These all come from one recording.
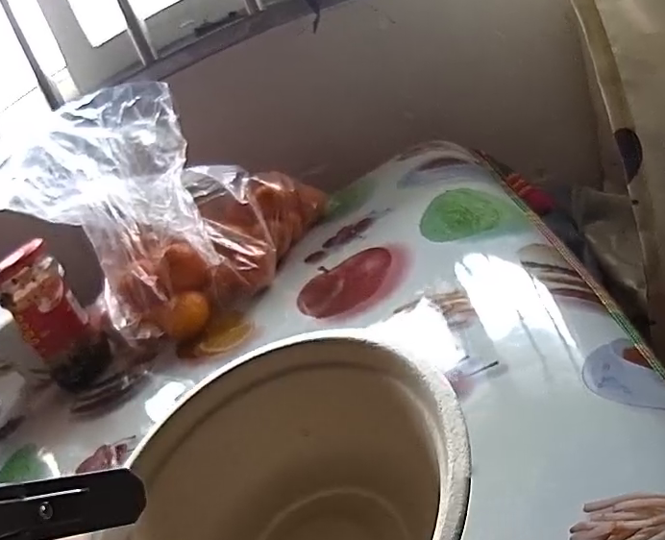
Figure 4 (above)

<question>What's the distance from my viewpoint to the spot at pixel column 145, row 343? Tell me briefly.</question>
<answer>19.6 inches or so.</answer>
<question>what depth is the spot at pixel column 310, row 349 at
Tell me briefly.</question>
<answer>Depth: 7.7 inches.</answer>
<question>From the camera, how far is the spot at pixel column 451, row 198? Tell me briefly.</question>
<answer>Estimated at 19.4 inches.</answer>
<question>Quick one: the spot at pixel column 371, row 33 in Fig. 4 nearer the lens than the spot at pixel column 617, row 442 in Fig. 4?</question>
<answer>nope</answer>
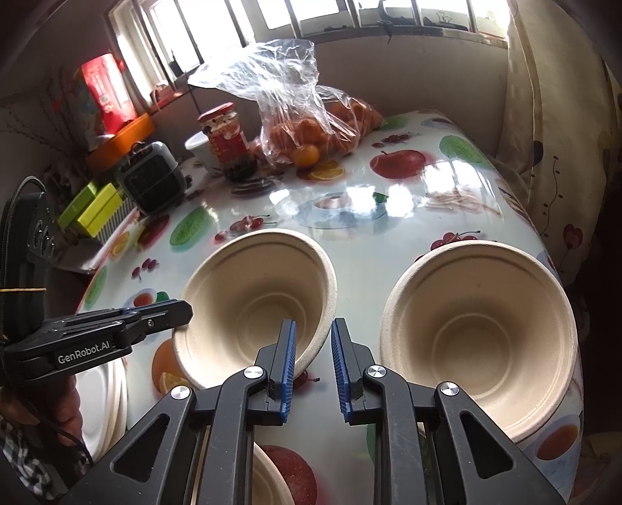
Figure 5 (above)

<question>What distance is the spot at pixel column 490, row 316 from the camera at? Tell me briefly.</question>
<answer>5.4 inches.</answer>
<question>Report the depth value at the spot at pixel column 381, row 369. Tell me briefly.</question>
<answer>Close to 3.1 inches.</answer>
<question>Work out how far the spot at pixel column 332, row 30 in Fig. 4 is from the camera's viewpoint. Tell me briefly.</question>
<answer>Approximately 25.2 inches.</answer>
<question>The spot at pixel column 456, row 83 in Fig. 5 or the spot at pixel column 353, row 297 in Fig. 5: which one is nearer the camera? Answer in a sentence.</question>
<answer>The spot at pixel column 353, row 297 in Fig. 5 is closer to the camera.</answer>
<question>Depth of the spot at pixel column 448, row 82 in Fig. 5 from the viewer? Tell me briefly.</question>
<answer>Roughly 14.0 inches from the viewpoint.</answer>
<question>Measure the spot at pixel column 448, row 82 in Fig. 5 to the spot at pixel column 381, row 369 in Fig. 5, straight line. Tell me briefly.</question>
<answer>Around 23.7 inches, point to point.</answer>
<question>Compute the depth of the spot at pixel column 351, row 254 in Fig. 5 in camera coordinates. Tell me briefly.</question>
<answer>Depth: 8.9 inches.</answer>
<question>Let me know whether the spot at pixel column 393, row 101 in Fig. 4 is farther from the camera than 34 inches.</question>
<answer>nope</answer>
